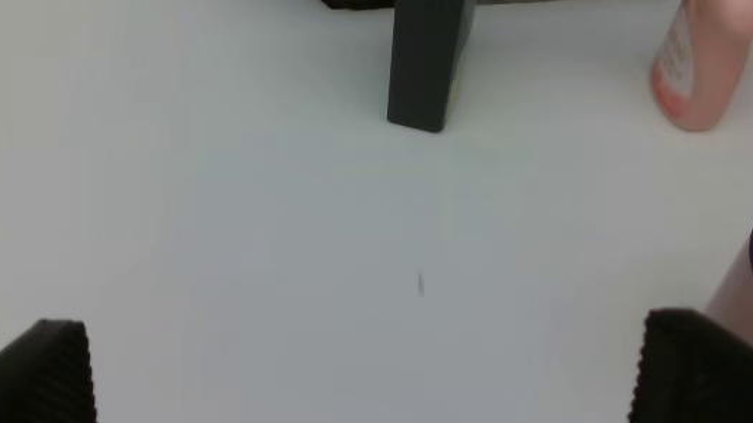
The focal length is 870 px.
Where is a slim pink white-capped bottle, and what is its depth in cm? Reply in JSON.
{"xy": [725, 10], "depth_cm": 42.5}
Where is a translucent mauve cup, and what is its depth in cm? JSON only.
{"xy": [750, 305], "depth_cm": 32.9}
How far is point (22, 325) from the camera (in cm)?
40.7
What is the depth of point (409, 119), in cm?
48.1
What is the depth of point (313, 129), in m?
0.49
